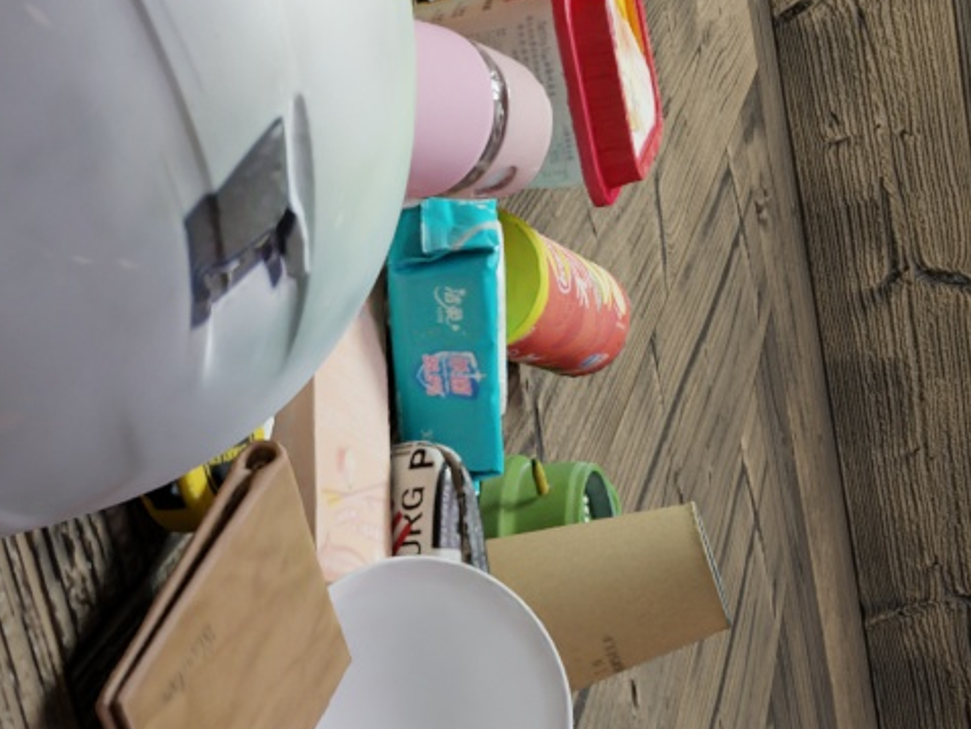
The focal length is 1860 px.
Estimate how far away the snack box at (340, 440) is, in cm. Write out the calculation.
Opposite edges: (360, 307), (378, 560)
Real size ≈ 10.1 cm
Size in the image = √((378 − 360)² + (560 − 307)²) = 254 px
Depth = focal length × real size / size in the image = 1860 × 10.1 / 254 = 74.0 cm
